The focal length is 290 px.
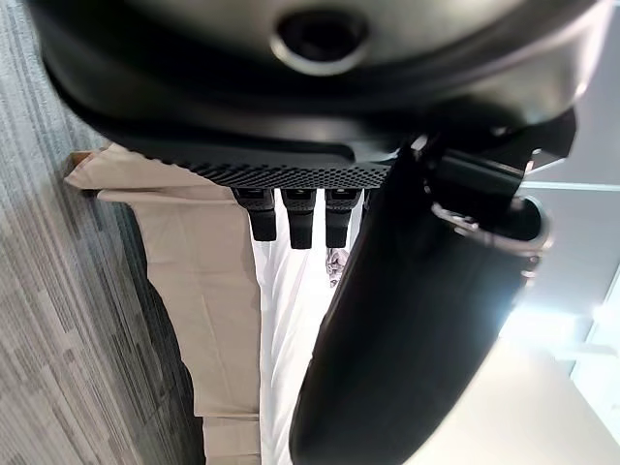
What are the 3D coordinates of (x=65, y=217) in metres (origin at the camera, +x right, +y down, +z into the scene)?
(-0.660, -0.066, 0.753)

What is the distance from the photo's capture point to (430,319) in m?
0.068

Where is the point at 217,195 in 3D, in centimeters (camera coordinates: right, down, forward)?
(-28.4, -12.8, 78.6)

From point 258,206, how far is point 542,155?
0.340 feet

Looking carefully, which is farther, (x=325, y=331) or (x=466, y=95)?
(x=325, y=331)

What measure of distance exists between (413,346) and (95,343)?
1084 mm

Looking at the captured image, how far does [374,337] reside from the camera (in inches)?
2.88

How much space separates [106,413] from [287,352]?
1.902ft

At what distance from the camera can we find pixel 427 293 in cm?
6.6

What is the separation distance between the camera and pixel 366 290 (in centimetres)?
7.2

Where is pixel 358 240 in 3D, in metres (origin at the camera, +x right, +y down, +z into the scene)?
(0.009, -0.001, 0.073)

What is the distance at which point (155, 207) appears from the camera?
836 millimetres

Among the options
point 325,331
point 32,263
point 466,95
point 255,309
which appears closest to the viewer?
point 466,95

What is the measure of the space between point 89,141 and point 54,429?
0.759 m

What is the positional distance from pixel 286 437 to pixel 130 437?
554 mm

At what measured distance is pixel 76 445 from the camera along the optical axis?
0.809 m

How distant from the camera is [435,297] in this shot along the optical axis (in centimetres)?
6.6

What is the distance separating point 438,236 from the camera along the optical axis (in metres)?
0.061

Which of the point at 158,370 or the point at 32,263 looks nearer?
the point at 32,263

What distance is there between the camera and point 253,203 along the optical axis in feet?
0.425

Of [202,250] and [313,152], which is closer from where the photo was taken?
[313,152]

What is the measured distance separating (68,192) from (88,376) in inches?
20.54

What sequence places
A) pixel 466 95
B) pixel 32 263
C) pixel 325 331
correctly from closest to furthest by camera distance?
pixel 466 95 < pixel 325 331 < pixel 32 263
